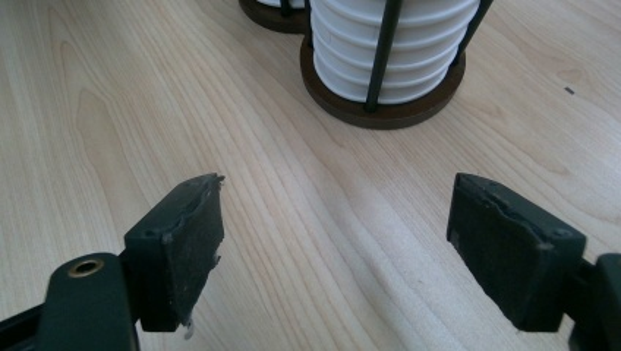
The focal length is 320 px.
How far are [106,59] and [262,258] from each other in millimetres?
201

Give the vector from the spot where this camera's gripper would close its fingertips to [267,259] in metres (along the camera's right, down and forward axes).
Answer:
(-0.032, 0.039, 0.059)

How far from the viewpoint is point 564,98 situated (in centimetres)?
19.9

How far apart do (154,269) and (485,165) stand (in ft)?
0.596

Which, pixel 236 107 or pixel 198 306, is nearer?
pixel 198 306

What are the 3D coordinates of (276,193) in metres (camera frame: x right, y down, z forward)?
(-0.020, 0.011, 0.187)

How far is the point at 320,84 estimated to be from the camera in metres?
0.204

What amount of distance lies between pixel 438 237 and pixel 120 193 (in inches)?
7.40

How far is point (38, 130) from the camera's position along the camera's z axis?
0.720 ft

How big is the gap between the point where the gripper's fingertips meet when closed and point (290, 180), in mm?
80

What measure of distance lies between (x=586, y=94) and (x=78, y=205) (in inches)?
12.76

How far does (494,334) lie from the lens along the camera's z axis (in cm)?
14.9

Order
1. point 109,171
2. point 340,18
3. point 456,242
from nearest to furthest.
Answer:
point 456,242
point 340,18
point 109,171

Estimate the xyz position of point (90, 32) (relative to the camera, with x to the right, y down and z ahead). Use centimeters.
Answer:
(-17.9, -11.6, 25.7)

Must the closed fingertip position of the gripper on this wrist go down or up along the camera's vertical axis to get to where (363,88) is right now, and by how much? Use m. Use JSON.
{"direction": "up", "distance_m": 0.056}

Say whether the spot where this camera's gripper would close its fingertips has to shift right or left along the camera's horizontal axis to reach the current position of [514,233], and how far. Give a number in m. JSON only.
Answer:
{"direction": "right", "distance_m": 0.036}

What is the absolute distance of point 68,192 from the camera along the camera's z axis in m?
0.198

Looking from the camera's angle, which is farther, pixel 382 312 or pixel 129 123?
pixel 129 123

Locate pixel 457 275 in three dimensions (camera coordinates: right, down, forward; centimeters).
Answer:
(7.5, 5.1, 16.1)

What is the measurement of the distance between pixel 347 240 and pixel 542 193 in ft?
0.366

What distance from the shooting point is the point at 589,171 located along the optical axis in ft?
0.586

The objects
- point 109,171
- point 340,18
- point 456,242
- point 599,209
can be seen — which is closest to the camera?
point 456,242

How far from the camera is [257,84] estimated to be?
222mm

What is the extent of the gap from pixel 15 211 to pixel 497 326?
0.279 m

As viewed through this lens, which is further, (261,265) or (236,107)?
(236,107)

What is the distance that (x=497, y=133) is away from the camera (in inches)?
7.58

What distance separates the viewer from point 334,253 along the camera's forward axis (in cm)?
17.0
